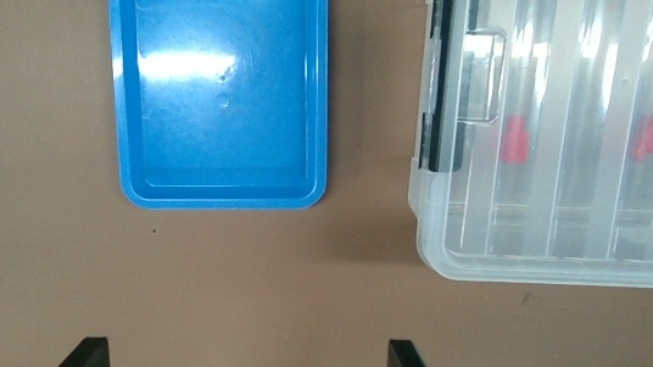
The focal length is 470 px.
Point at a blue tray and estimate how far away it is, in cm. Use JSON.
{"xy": [218, 14], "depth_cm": 59.1}
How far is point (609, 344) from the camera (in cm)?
66.1
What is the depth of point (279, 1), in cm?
58.6
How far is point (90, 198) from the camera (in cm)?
64.1
